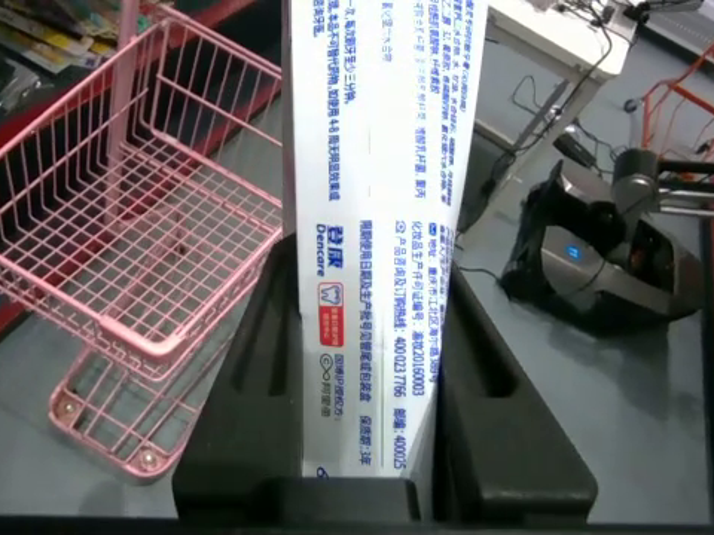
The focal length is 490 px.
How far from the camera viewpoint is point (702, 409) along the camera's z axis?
1.719 metres

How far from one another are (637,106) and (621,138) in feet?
1.075

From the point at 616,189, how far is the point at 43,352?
63.55 inches

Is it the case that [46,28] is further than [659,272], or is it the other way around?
[659,272]

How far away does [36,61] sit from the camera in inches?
35.41

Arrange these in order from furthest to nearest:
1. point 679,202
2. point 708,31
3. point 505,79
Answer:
point 708,31
point 505,79
point 679,202

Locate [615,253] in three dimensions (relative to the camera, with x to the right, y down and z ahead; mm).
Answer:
(824, -44, 1670)

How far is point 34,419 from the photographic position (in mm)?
1014

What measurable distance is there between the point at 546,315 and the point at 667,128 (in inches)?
64.01

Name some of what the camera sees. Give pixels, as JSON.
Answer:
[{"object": "long white carton", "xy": [380, 164]}]

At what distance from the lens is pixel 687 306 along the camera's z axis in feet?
5.327

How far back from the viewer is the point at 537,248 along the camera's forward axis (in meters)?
1.531

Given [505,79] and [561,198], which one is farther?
[505,79]

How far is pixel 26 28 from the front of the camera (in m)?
0.926

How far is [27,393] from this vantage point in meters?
1.031

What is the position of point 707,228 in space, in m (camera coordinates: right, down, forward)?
(1.460, -0.165, 2.208)

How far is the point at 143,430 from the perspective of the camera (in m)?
1.058

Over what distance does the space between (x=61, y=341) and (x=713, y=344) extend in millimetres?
2068
